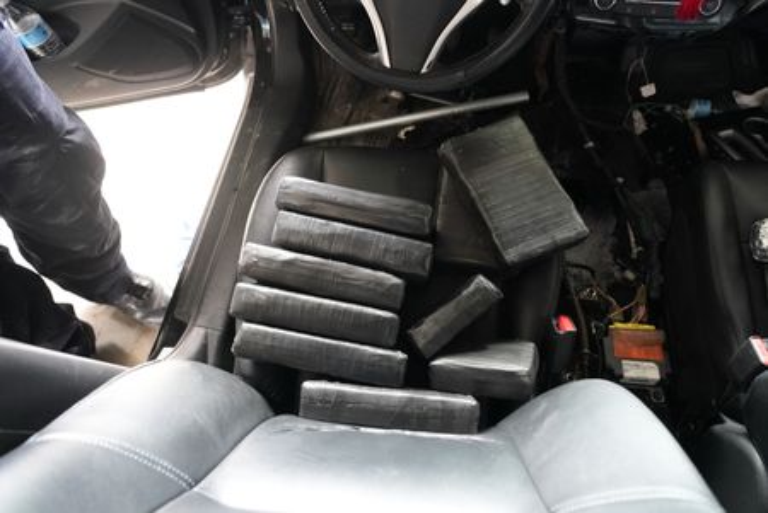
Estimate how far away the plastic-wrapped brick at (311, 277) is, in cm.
101.6
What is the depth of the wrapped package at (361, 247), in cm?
104.2
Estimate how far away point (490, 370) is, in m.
0.94
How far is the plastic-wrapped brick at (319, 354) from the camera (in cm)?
95.8
